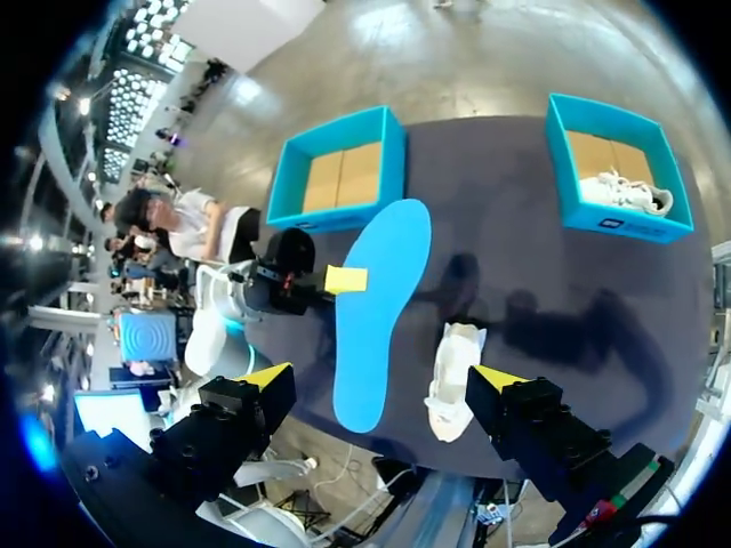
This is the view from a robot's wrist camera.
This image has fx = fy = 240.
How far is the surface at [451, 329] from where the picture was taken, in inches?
17.2

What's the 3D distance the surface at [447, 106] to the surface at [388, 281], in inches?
70.2

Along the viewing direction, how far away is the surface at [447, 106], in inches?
54.3

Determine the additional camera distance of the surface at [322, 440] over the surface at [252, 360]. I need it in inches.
47.4

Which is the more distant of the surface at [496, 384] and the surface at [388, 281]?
surface at [388, 281]

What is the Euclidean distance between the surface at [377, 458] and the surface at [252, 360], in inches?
39.9

